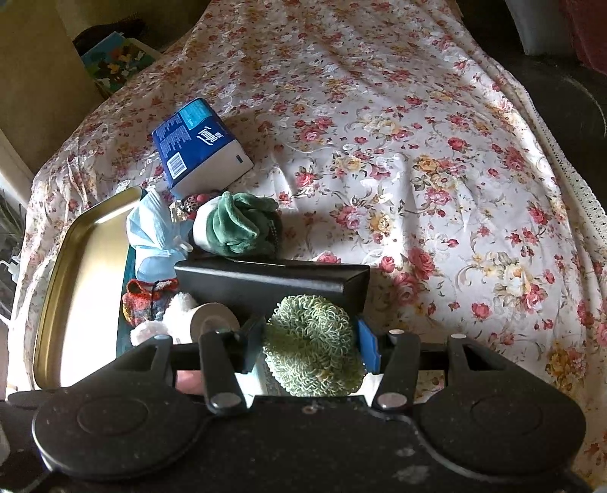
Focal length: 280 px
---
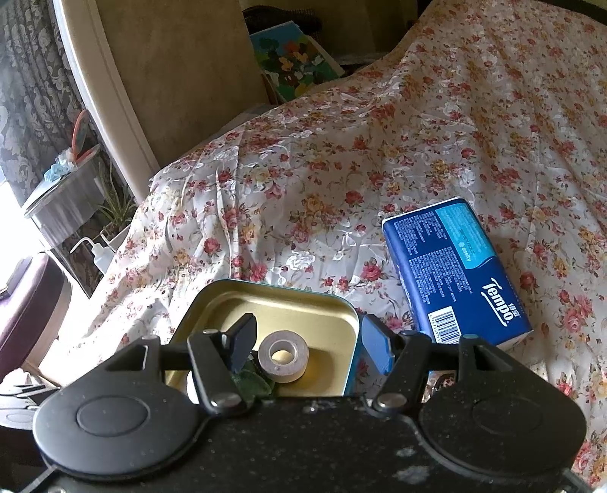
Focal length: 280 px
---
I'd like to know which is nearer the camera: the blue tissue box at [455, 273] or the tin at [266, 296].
The blue tissue box.
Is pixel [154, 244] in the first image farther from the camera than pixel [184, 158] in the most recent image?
No.
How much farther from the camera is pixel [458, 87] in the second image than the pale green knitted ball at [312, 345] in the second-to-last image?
0.333 m.
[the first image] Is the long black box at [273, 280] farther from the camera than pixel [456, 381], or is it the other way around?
The long black box at [273, 280].
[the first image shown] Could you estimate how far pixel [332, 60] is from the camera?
0.446 m.
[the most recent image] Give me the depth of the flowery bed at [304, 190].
0.365 m.
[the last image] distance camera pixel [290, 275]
0.340 m.
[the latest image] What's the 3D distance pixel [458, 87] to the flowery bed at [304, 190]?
0.413 m.
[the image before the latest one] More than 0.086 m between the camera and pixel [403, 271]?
Yes.
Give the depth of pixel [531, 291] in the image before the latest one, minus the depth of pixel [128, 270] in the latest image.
-0.223 m.
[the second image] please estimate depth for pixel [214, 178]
0.380 m.
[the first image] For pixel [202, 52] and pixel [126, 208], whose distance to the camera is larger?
Pixel [202, 52].
